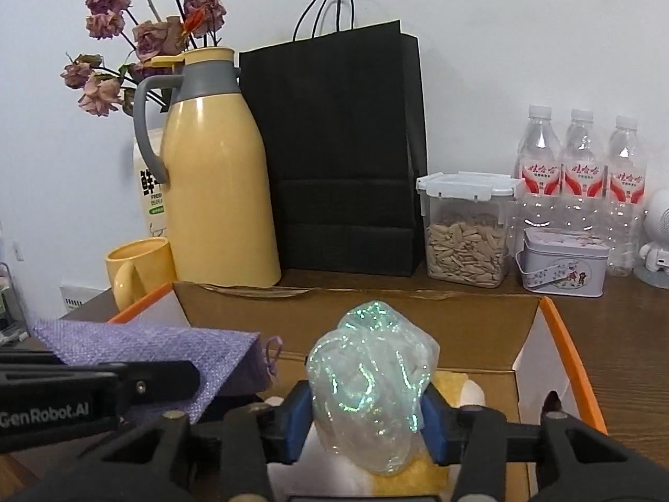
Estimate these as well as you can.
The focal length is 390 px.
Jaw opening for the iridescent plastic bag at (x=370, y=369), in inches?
1.5in
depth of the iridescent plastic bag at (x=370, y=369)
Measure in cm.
12.4cm
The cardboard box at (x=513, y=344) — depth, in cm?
28.7cm
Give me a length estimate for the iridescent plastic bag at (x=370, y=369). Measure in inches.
2.3in
